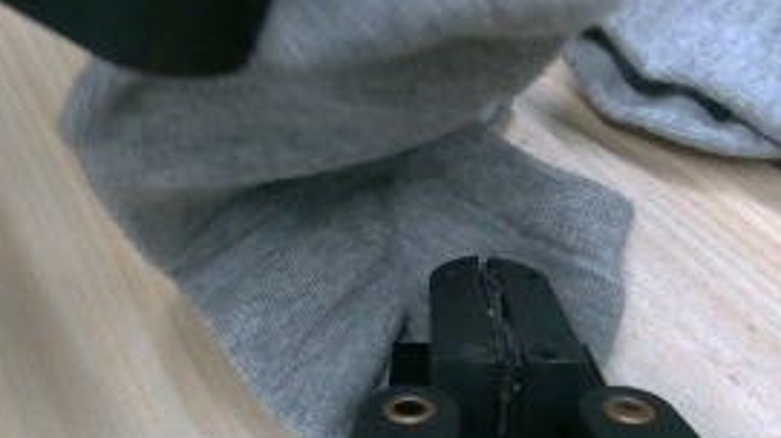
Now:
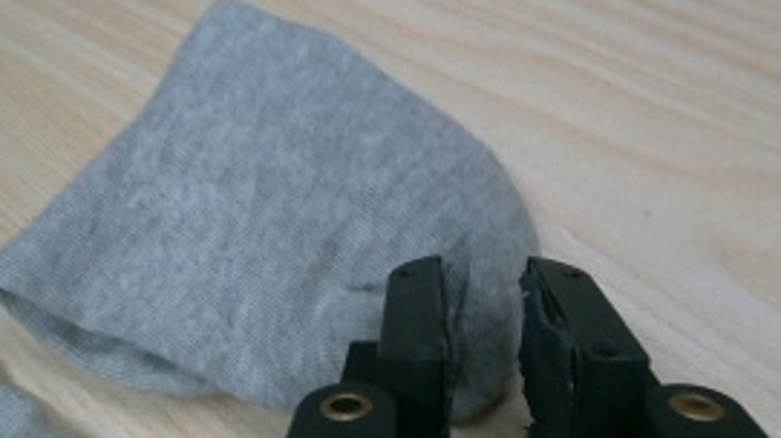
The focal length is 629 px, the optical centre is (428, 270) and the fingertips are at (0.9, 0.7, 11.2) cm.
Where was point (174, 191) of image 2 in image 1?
out of view
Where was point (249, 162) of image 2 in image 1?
out of view
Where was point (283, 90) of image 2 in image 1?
out of view
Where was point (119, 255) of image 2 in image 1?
[676, 19]
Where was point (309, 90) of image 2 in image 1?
out of view
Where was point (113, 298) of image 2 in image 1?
[675, 53]
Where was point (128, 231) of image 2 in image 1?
[684, 1]
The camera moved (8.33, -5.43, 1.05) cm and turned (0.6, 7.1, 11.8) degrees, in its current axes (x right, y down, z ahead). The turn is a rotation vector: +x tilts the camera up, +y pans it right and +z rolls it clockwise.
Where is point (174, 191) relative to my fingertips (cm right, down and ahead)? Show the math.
In image 1: out of view, so can't triangulate
Estimated depth ≈ 12.6 cm
Right of the camera = (x − centre x) × depth / focal length = (174 − 428) × 12.6 / 629 = -5.1 cm
Down from the camera = (y − centre y) × depth / focal length = (191 − 270) × 12.6 / 629 = -1.6 cm
From the fingertips = (right, down, depth) − fingertips = (-5.1, -1.6, 12.6) − (0.9, 0.7, 11.2) = (-6.0, -2.3, 1.4) cm
Is that point where the fingertips would close? no
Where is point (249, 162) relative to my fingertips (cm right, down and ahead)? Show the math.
In image 1: out of view, so can't triangulate
Estimated depth ≈ 12.4 cm
Right of the camera = (x − centre x) × depth / focal length = (249 − 428) × 12.4 / 629 = -3.5 cm
Down from the camera = (y − centre y) × depth / focal length = (162 − 270) × 12.4 / 629 = -2.1 cm
From the fingertips = (right, down, depth) − fingertips = (-3.5, -2.1, 12.4) − (0.9, 0.7, 11.2) = (-4.4, -2.8, 1.2) cm
Is that point where the fingertips would close? no
